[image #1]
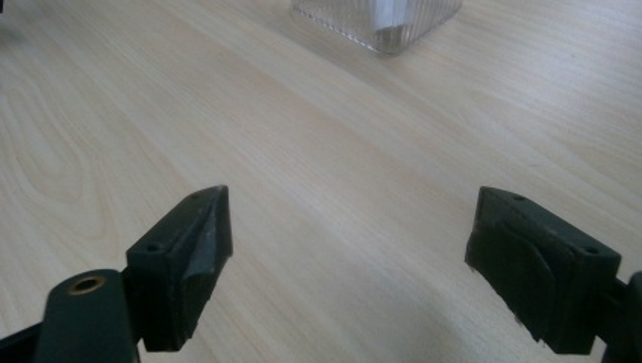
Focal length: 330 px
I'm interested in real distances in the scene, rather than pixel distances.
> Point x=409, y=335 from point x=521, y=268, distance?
2.4 inches
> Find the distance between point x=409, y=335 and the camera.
4.9 inches
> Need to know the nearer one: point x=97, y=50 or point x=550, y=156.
point x=550, y=156
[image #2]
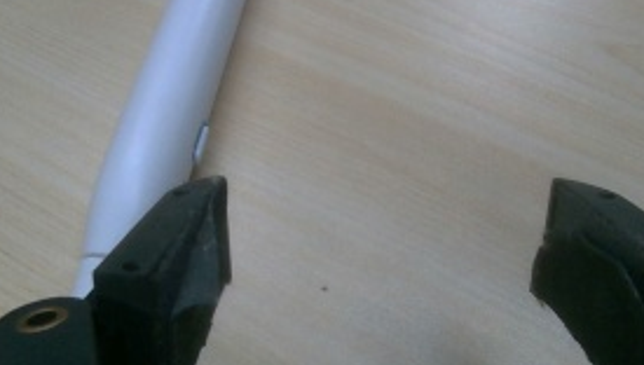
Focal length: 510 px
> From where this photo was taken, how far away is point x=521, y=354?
5.1 inches
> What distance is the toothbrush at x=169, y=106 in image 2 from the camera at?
6.0 inches
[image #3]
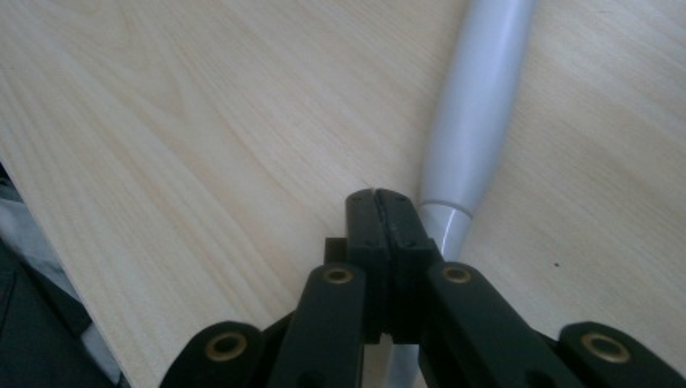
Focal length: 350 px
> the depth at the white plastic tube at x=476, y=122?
4.7 inches
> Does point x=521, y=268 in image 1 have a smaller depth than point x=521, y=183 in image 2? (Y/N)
Y
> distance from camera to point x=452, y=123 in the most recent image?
4.8 inches
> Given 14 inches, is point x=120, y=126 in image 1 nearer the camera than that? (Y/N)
Y
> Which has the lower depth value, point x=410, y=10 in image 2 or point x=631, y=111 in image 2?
point x=631, y=111 in image 2
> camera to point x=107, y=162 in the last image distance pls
5.2 inches
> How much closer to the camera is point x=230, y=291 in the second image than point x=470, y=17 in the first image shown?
3.3 inches
